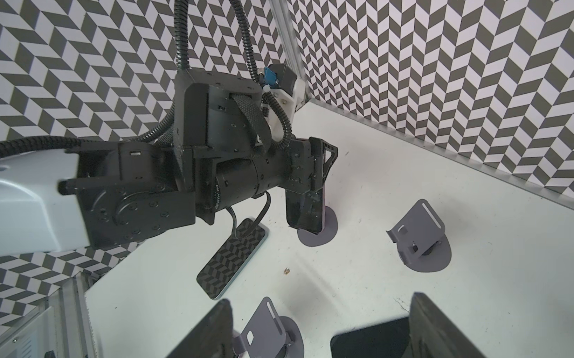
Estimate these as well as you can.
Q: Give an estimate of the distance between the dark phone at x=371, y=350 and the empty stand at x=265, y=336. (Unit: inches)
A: 6.0 inches
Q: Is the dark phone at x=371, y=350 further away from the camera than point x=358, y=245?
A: no
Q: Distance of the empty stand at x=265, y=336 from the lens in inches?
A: 11.7 inches
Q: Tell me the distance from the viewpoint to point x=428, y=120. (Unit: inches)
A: 18.2 inches
